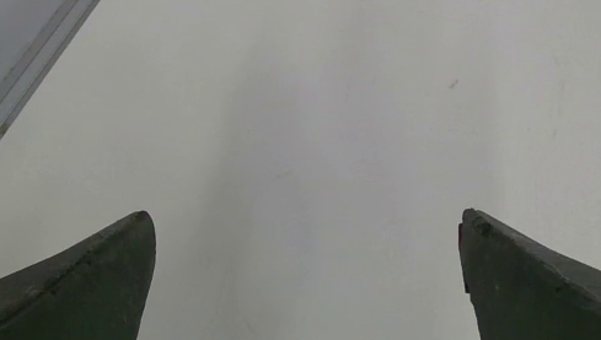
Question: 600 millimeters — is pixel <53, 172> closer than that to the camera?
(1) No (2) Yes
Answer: 2

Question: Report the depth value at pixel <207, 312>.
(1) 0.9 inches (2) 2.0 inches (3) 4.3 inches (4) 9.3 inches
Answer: 4

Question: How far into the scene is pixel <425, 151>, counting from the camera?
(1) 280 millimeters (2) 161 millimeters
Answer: 1

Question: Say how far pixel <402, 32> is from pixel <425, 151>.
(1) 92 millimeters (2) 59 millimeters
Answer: 1

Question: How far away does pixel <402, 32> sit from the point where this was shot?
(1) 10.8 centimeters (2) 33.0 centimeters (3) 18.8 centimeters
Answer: 2

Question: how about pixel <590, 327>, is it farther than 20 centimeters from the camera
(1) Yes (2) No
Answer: 2

